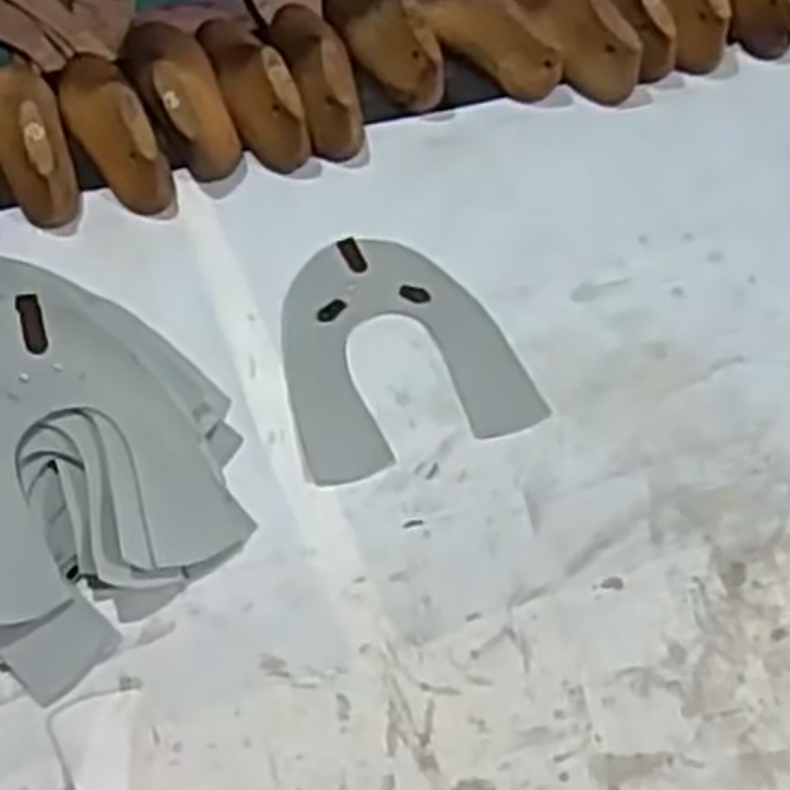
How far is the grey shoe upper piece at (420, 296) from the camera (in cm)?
74.9
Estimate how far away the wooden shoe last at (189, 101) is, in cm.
80.8
